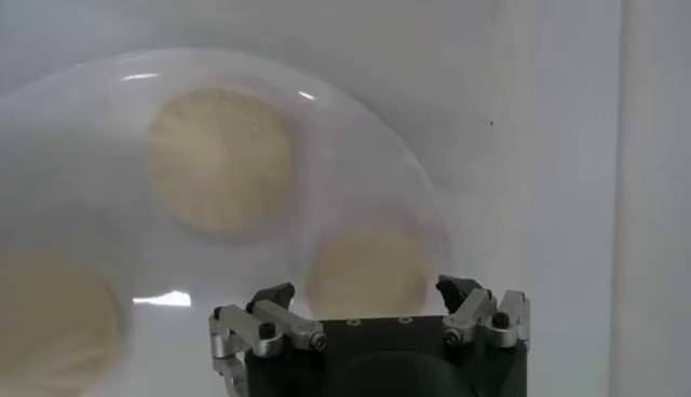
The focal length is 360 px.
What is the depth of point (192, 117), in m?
0.199
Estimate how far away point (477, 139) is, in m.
0.277
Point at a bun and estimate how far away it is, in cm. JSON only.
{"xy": [367, 270], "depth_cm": 23.4}
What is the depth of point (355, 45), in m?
0.242
